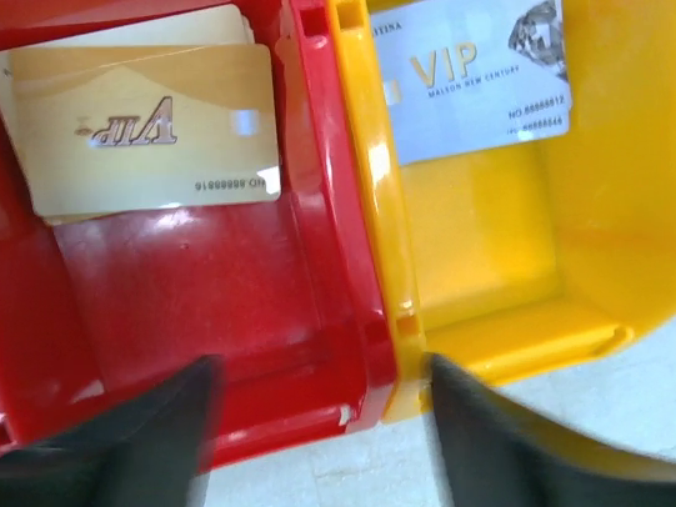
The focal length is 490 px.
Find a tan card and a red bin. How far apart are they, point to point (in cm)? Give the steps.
Tan card: pixel (143, 127), depth ≈ 16.7 cm
Red bin: pixel (65, 319), depth ≈ 18.7 cm
Gap across the image ≈ 7.6 cm
Depth gap = 18.7 − 16.7 = 2.0 cm
Total distance = √(gap across the image² + depth gap²) = √(7.6² + 2.0²) = 7.9 cm
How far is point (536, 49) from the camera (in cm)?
18.8
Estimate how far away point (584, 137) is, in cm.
19.8
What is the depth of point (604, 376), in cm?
26.5
